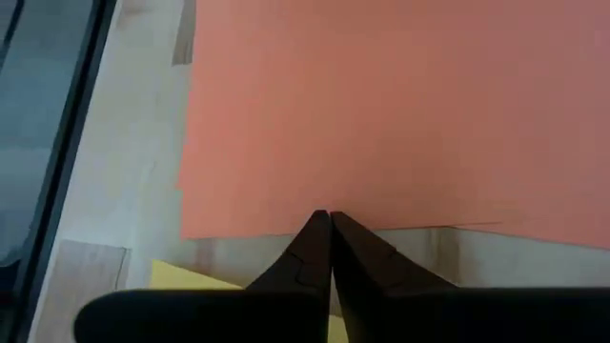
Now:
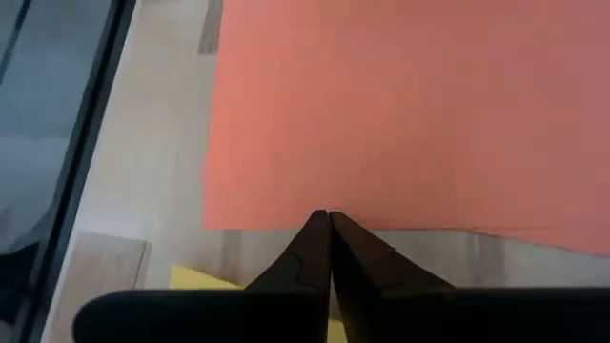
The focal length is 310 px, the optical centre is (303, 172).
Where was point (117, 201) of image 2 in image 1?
[97, 210]
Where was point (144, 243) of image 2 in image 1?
[124, 250]
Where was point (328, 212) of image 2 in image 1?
on the gripper
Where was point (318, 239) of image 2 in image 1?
on the gripper
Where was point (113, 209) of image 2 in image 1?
[93, 218]
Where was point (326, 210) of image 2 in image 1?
on the gripper
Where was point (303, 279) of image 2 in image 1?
on the gripper
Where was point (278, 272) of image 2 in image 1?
on the gripper
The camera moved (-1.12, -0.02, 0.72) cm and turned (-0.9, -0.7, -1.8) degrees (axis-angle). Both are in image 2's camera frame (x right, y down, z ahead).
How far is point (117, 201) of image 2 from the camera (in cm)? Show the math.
Match in image 1: (97, 210)
Lens distortion: small
Corrected for the turn = (97, 210) rotated by (0.9, 0.7, 1.8) degrees = (102, 198)
Shift in x = 102 − 117 = -15 px
Pixels from centre = 102 − 303 = -201 px
Depth = (focal length × move right − pixels from centre × move ahead) ÷ shift = (310 × (-1.12) − (-201) × 0.72) ÷ (-15) = (-347.2 − (-144.72)) ÷ (-15) = -202.48 ÷ (-15) = 13.5 cm
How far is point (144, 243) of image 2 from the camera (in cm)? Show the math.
Match in image 1: (124, 250)
Lens distortion: small
Corrected for the turn = (124, 250) rotated by (0.9, 0.7, 1.8) degrees = (127, 239)
Shift in x = 127 − 144 = -17 px
Pixels from centre = 127 − 303 = -176 px
Depth = (focal length × move right − pixels from centre × move ahead) ÷ shift = (310 × (-1.12) − (-176) × 0.72) ÷ (-17) = (-347.2 − (-126.72)) ÷ (-17) = -220.48 ÷ (-17) = 13.0 cm
